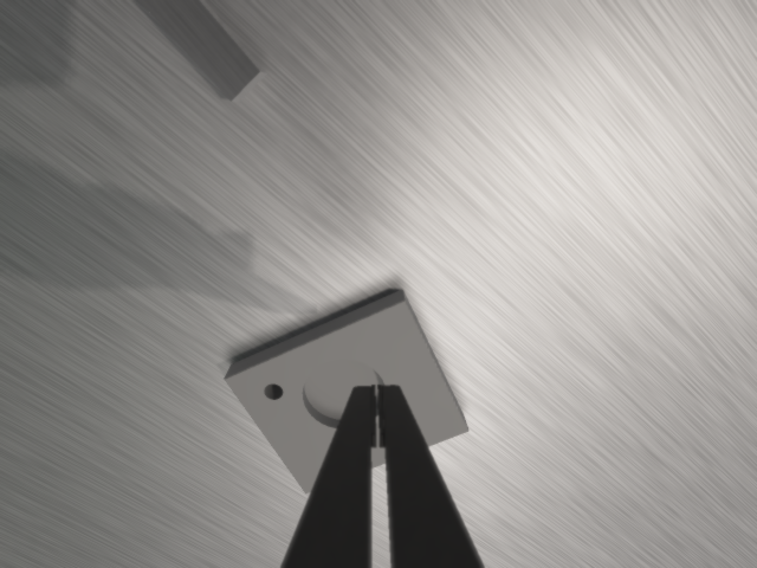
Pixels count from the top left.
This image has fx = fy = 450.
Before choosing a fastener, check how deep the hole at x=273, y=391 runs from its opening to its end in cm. 1.1 cm
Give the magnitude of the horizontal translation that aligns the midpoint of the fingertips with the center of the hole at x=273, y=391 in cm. 6.2 cm
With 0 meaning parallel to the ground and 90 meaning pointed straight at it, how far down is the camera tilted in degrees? 68°
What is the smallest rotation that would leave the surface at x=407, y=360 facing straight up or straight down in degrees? 0°
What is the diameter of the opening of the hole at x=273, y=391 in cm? 1.0 cm
